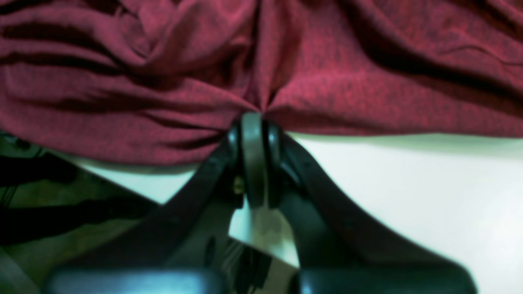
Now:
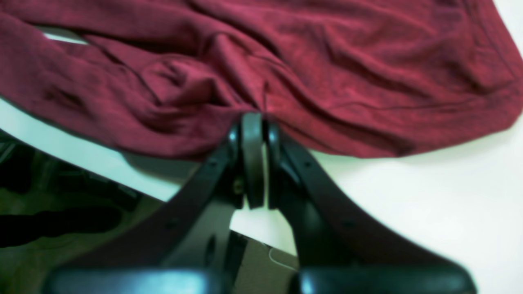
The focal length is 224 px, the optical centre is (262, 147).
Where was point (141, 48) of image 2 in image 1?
out of view
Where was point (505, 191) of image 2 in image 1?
out of view
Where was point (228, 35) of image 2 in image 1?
out of view
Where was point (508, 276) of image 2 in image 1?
out of view
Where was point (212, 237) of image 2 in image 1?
on the gripper
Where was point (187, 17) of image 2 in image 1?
out of view
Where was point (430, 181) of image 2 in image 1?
out of view
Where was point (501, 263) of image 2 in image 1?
out of view
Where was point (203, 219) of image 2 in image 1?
on the gripper
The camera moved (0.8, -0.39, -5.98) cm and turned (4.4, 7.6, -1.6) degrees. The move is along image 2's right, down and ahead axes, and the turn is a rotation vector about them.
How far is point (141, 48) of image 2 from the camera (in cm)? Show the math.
In image 1: out of view, so can't triangulate
Estimated depth ≈ 17.6 cm
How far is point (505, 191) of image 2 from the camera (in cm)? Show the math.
In image 1: out of view, so can't triangulate
Estimated depth ≈ 15.1 cm
